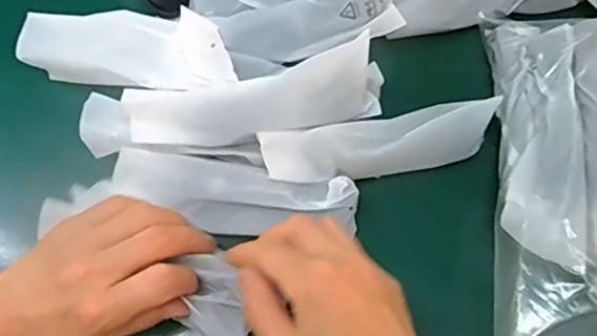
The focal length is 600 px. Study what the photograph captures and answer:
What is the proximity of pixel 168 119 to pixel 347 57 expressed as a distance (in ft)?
0.385

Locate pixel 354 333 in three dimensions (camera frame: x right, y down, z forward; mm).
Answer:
(26, 76, 275)

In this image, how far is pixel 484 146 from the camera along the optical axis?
40.3 centimetres

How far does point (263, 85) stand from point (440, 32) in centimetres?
15.1

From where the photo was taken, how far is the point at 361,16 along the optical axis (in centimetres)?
40.5

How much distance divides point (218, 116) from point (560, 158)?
20.3 centimetres

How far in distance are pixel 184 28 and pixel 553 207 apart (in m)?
0.250

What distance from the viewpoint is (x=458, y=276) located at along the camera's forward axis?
39.9 centimetres

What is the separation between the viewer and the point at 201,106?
364mm

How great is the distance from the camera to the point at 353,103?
1.251 ft

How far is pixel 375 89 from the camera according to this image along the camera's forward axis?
0.399 m

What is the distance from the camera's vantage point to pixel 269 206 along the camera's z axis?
369 millimetres

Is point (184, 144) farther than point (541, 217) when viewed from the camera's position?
Yes

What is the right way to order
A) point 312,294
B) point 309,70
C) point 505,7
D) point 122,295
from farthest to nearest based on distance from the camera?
1. point 505,7
2. point 309,70
3. point 122,295
4. point 312,294

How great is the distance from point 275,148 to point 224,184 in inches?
1.61

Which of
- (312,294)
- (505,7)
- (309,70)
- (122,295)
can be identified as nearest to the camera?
(312,294)

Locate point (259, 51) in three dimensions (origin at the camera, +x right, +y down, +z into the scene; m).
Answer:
(-0.027, -0.080, 0.412)

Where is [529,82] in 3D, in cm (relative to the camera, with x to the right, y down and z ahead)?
(14.7, -5.5, 38.0)

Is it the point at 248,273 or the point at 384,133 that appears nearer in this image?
the point at 248,273

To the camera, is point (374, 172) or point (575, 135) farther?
point (374, 172)

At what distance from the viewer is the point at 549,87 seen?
36.0 centimetres

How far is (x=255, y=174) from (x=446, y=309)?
15.4cm

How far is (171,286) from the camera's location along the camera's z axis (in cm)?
32.4
